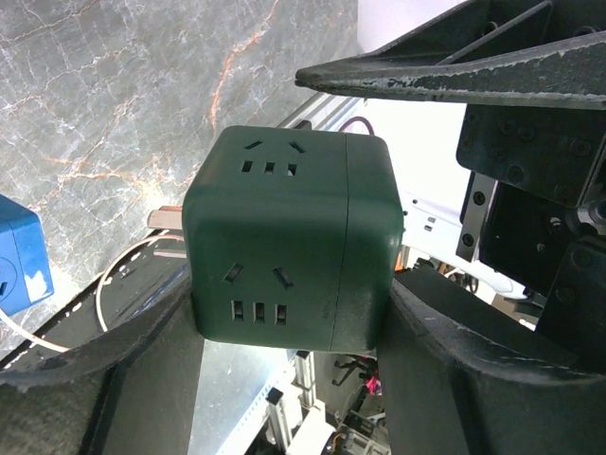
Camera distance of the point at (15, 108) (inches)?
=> 10.0 in
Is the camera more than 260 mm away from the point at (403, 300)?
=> No
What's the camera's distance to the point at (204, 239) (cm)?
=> 10.4 cm
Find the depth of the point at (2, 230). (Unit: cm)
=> 21.3 cm
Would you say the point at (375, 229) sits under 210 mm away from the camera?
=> Yes
